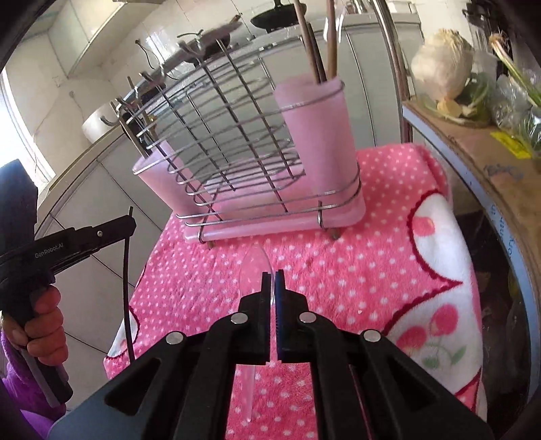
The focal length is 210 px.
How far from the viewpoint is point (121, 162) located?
2.738 ft

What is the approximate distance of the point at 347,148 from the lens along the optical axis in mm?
172

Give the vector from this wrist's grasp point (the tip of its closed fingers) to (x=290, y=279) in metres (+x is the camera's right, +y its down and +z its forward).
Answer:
(0.021, 0.027, 0.101)

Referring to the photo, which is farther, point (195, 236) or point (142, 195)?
point (142, 195)

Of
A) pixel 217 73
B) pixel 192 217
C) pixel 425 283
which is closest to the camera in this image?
pixel 425 283

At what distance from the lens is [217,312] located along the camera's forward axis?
236 millimetres

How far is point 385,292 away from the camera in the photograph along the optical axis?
0.567ft

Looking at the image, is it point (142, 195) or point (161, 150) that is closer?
point (161, 150)

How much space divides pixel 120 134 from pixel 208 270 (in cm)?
103.0

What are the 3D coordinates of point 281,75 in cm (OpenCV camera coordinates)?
(4.5, -64.3, 74.8)

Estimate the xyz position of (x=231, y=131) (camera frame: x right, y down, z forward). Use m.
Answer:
(-0.203, -0.468, 0.976)

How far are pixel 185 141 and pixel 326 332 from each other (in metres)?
1.20

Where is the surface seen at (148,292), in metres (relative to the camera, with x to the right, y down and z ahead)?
(-0.214, 0.121, 0.304)

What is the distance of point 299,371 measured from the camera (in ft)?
0.52

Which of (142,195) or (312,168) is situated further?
(142,195)

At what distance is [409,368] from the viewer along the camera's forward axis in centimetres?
4.5

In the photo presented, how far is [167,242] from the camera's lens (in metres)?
0.37

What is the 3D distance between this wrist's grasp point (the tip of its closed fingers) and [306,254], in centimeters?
12.1

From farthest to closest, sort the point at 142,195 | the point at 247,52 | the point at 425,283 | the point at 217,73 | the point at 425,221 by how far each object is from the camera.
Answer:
the point at 142,195 → the point at 217,73 → the point at 247,52 → the point at 425,221 → the point at 425,283

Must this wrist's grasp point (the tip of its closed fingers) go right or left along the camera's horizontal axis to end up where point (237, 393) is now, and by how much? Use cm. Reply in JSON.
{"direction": "left", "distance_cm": 3.6}

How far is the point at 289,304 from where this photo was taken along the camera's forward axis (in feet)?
0.30

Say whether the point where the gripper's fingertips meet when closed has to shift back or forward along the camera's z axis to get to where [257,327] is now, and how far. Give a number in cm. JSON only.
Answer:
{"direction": "back", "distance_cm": 5.3}

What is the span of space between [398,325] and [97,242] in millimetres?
277

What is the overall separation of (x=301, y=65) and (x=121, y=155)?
3.176 feet

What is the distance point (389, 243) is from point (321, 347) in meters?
0.18

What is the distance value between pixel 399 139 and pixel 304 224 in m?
1.02

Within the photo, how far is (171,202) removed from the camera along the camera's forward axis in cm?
27.3
